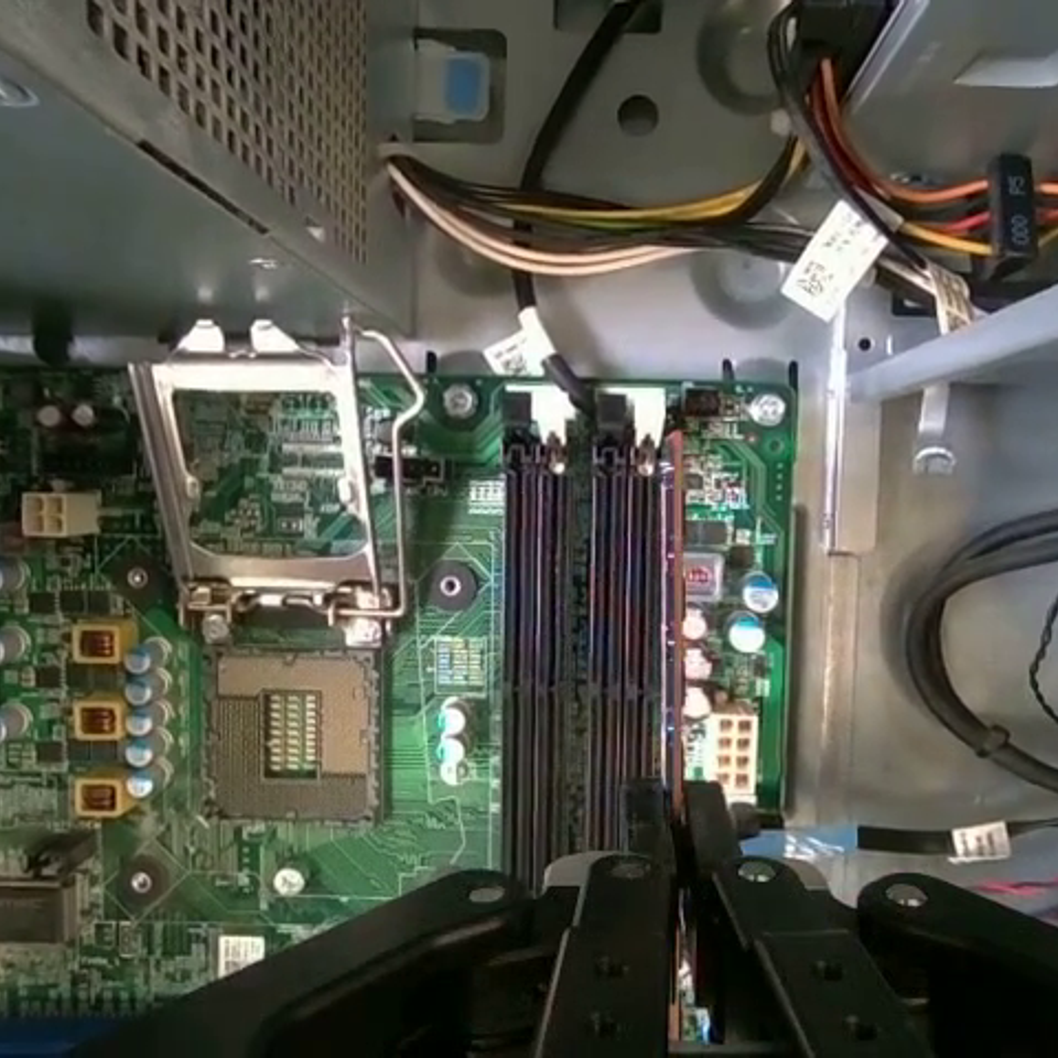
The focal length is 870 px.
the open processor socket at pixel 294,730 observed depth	21 cm
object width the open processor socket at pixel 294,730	4 cm
